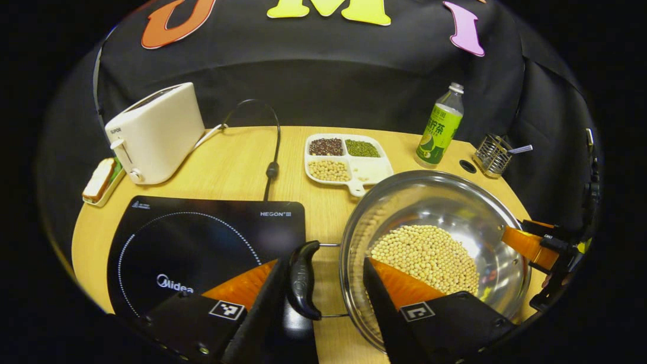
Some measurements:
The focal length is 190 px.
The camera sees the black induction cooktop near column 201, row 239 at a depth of 0.155 m.
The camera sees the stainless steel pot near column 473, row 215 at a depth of 0.202 m.
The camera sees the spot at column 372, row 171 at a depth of 0.306 m.
